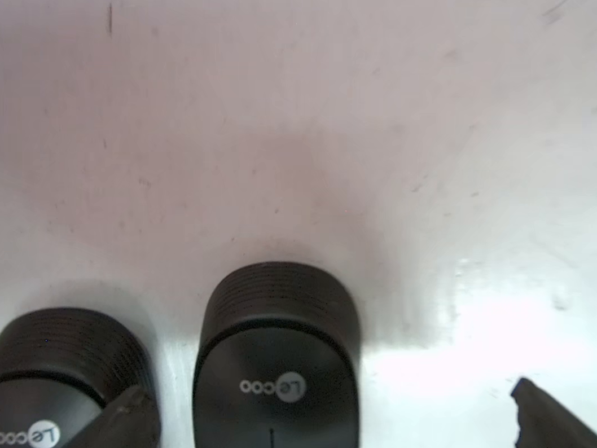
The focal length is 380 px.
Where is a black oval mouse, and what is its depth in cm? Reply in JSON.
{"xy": [276, 408], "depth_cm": 12.3}
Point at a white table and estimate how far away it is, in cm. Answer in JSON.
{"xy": [315, 67], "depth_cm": 14.1}
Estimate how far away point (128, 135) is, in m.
0.143
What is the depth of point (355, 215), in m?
0.145
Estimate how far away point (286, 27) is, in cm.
14.0
